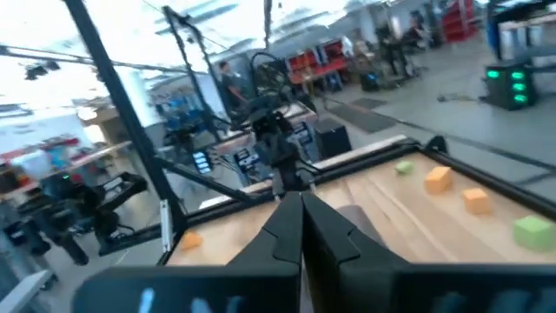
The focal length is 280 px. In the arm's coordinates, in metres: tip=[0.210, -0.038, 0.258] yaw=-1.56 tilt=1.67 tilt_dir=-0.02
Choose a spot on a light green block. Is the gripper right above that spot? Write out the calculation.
Light green block: at (533, 229)
Going straight down, the gripper lands: below the image
Offset right in the image ≈ 0.261 m
Offset up in the image ≈ 0.231 m
Image right, in the arm's axes = (cos(yaw), sin(yaw)) = (cos(-1.56), sin(-1.56)) = (0.011, -1.000)
Image up, in the arm's axes = (-sin(yaw), cos(yaw)) = (1.000, 0.011)
Move = offset right × image right + offset up × image up = 0.261 × (0.011, -1.000) + 0.231 × (1.000, 0.011) = (0.234, -0.258) m
Target = tip + move = (0.210, -0.038) + (0.234, -0.258) = (0.444, -0.296) m
Length of the move = √(0.234² + (-0.258)²) = 0.348 m
Lined up (within 0.02 m)? 0.348 ≥ 0.02, so no
